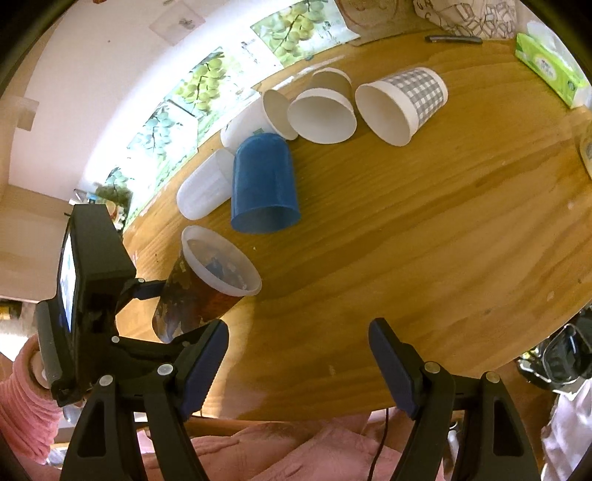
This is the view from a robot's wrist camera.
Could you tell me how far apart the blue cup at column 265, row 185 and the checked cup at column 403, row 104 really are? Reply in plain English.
Measured point to point, the blue cup at column 265, row 185 and the checked cup at column 403, row 104 are 145 mm apart.
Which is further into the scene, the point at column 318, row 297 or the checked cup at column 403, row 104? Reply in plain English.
Of the two, the point at column 318, row 297 and the checked cup at column 403, row 104, the farther is the point at column 318, row 297.
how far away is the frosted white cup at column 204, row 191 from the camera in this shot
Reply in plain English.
In this image, the depth of the frosted white cup at column 204, row 191 is roughly 254 mm.
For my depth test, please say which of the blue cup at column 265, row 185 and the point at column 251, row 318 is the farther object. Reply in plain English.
Checking the blue cup at column 265, row 185 against the point at column 251, row 318, the farther from the camera turns out to be the point at column 251, row 318.
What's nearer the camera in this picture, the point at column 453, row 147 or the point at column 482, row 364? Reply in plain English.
Of the point at column 453, row 147 and the point at column 482, row 364, the one in front from the camera's view is the point at column 482, row 364.
